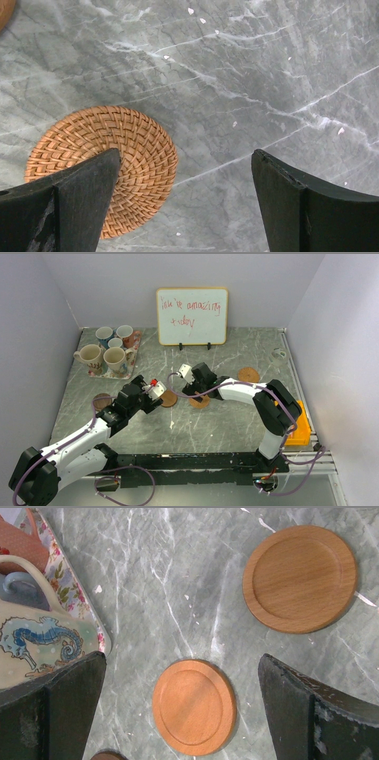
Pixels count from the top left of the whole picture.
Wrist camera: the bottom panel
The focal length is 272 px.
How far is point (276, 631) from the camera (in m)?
0.232
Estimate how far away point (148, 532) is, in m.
0.318
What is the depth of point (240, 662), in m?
0.245
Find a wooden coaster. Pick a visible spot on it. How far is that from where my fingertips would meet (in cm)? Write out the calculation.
Where the fingertips would meet: at (179, 657), depth ≈ 14.9 cm
Wooden coaster: at (299, 577), depth ≈ 22.1 cm
Forward = object depth - fingertip depth = 22.1 - 14.9 = 7.2 cm
Right of the fingertips ≈ 9.5 cm
Down from the fingertips ≈ -5.6 cm
Total distance = √(forward² + right² + down²) = √(7.2² + 9.5² + (-5.6)²) = 13.2 cm
